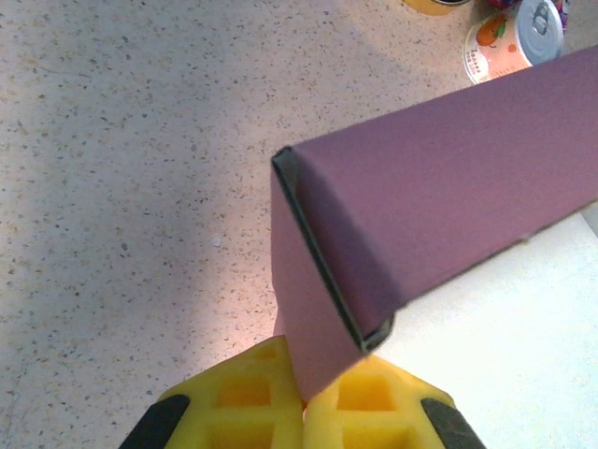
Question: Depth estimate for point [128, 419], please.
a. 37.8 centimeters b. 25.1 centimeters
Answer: b

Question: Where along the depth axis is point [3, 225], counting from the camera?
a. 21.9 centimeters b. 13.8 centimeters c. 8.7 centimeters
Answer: a

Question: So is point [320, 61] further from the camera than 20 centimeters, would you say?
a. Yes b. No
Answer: a

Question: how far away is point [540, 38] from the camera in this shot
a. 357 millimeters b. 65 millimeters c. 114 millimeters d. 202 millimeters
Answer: a

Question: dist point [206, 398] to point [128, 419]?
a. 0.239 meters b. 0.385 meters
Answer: a

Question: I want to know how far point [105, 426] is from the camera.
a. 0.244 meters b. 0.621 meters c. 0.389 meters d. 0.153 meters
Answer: a

